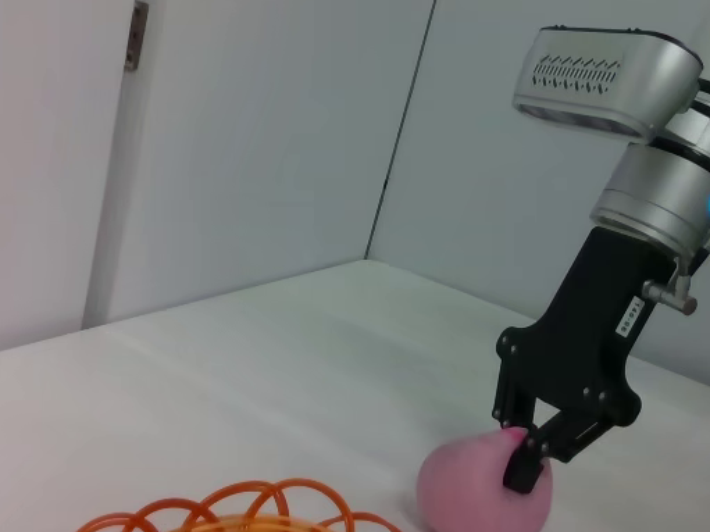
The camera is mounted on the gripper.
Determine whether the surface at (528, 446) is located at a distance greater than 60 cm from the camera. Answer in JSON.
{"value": false}

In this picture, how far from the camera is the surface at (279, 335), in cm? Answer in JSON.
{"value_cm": 64.8}

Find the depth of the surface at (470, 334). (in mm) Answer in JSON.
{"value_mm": 758}

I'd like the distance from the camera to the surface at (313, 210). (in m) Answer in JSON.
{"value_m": 0.785}

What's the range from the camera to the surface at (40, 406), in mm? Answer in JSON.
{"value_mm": 467}

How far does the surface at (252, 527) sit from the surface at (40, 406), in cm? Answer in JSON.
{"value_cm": 18.4}

